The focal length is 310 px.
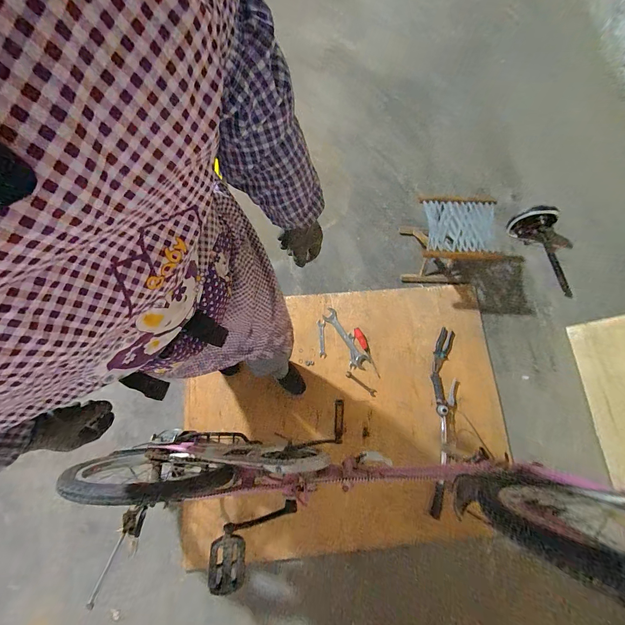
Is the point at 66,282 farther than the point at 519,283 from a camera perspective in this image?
No

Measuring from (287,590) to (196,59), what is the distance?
1.444 metres

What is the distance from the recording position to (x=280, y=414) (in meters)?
1.159

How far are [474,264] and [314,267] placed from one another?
0.702m

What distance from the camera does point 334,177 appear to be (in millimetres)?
1415

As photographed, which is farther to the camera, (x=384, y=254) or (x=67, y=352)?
(x=384, y=254)

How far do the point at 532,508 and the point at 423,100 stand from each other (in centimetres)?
166.3

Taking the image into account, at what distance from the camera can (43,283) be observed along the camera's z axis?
0.149 m

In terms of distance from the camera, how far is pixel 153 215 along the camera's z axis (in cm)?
18.1

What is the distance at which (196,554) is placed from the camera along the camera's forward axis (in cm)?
108.4

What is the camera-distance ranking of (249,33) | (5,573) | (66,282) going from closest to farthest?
(66,282), (249,33), (5,573)

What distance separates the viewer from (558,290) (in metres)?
1.412

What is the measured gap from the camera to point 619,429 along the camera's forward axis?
46.92 inches

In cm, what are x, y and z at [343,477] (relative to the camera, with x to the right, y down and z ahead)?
(7.2, 38.5, 72.3)

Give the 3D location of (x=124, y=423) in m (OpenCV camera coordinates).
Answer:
(-0.735, 0.431, 1.186)

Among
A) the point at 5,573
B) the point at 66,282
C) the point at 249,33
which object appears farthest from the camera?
the point at 5,573

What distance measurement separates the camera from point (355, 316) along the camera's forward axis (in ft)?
4.261

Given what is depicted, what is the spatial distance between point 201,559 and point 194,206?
1319 mm

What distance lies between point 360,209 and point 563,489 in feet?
3.843

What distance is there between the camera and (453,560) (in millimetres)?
1102

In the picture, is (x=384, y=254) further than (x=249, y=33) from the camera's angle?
Yes

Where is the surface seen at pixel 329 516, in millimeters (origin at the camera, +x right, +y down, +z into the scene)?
(62, 759, 1153)

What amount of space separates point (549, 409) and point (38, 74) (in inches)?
64.35
